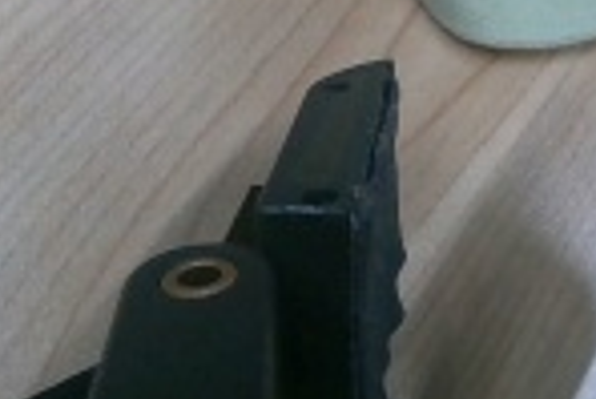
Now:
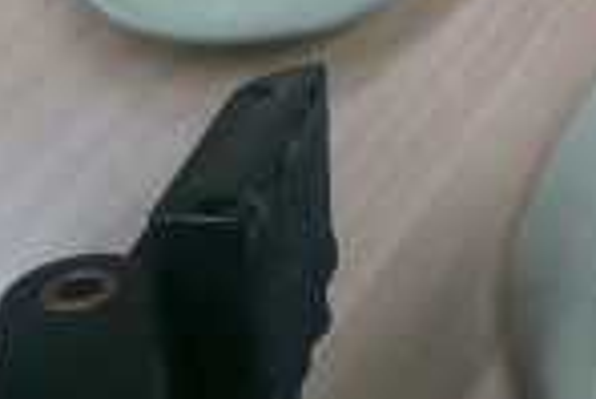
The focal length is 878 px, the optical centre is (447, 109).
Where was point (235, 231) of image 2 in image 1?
on the gripper
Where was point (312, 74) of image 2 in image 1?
on the gripper
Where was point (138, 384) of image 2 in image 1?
on the gripper
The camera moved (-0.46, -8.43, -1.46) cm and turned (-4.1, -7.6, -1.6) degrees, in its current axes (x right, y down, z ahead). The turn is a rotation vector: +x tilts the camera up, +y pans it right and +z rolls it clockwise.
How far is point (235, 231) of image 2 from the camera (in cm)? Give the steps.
In image 1: it moves with the camera, so can't triangulate
Depth by eye ≈ 7.3 cm
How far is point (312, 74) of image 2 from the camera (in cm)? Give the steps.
In image 1: it moves with the camera, so can't triangulate
Depth by eye ≈ 10.4 cm
